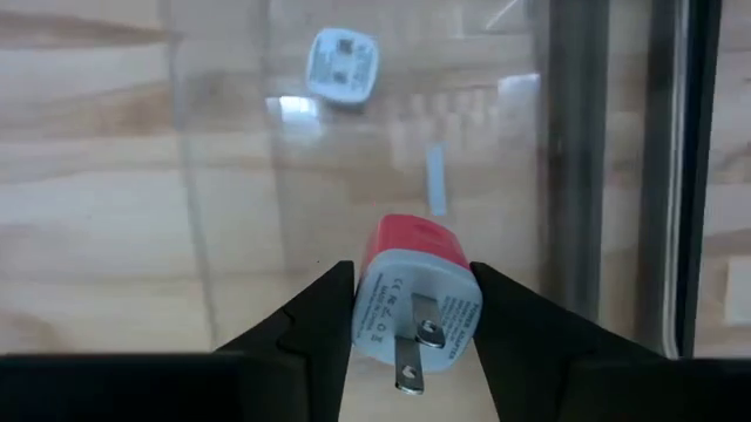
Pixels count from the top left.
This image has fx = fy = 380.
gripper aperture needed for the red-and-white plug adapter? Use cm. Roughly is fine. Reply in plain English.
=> Best guess: 3cm.
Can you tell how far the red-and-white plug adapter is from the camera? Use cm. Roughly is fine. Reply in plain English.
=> The depth is 9cm.
